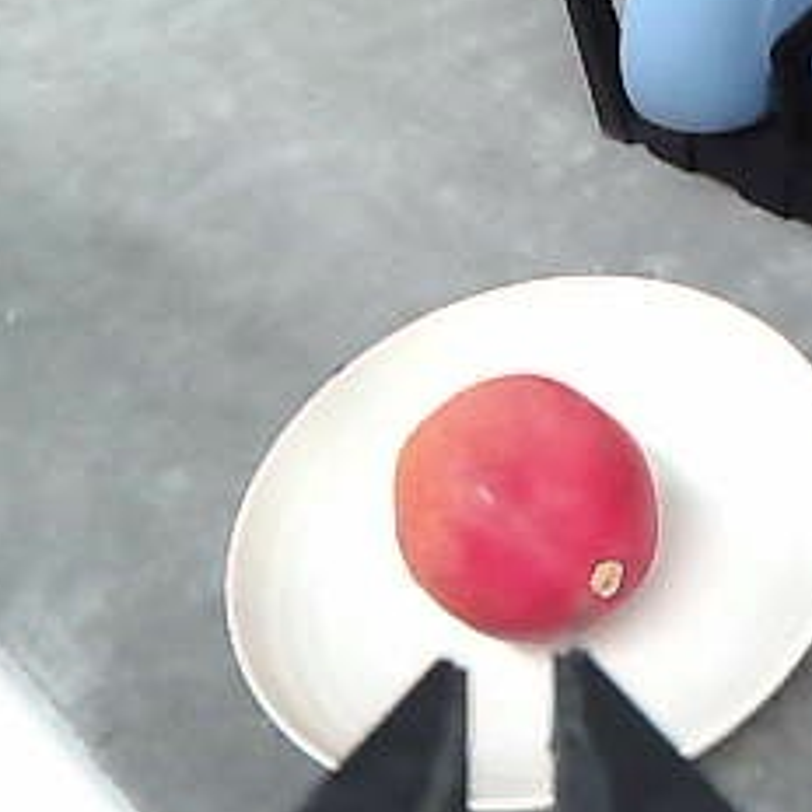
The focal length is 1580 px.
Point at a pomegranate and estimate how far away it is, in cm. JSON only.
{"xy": [526, 491], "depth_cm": 44.5}
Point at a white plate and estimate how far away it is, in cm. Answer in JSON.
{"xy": [729, 407], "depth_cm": 51.8}
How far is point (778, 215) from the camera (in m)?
0.594
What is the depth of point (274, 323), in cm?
62.4
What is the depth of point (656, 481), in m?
0.514
